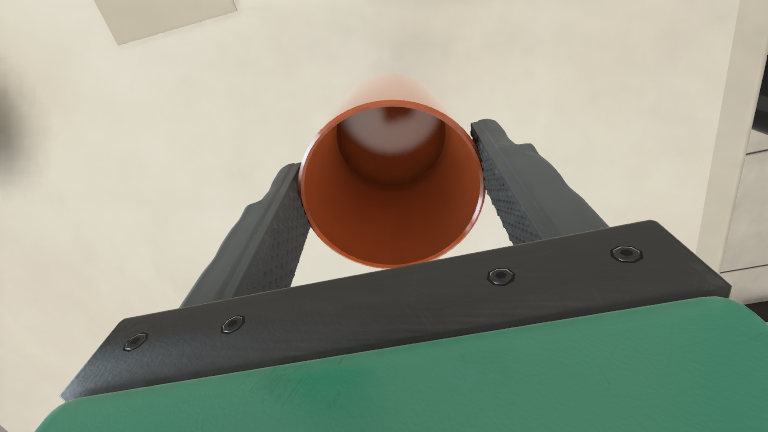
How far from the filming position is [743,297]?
4.987ft

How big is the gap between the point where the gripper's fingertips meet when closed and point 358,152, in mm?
61

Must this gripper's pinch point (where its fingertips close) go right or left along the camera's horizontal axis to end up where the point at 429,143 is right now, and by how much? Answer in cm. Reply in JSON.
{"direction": "right", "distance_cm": 2.5}

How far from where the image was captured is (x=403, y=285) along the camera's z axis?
0.237 ft

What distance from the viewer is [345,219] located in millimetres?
203

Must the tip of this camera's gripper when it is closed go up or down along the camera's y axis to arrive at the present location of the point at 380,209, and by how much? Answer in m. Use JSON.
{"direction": "down", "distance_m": 0.020}

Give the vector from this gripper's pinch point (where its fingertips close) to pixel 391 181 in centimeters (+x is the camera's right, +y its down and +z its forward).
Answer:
(0.2, 0.1, 6.5)

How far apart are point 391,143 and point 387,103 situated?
89mm

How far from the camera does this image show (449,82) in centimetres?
31.5

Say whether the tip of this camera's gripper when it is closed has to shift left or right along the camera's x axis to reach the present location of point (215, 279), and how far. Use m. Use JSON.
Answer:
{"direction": "left", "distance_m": 0.050}

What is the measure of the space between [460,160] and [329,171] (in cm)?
7.0

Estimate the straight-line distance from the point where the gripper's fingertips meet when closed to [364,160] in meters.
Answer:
0.061

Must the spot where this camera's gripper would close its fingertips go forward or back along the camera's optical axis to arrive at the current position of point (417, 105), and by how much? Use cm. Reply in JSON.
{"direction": "back", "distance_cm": 3.6}

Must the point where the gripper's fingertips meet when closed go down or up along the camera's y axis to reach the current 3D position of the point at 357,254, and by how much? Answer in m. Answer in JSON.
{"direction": "down", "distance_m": 0.042}

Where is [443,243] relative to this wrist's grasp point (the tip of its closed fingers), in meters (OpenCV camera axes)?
(0.025, 0.036, 0.001)

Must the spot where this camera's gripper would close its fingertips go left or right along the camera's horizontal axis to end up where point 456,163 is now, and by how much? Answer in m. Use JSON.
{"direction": "right", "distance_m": 0.036}

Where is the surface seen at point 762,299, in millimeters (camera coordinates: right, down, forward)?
(1472, 325, 1524)

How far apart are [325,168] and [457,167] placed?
0.069 meters

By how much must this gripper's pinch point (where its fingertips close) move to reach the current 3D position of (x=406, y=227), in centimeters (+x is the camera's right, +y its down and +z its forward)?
(0.9, 3.0, 2.6)

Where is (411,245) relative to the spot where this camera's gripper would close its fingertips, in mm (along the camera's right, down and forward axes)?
(11, 38, 12)
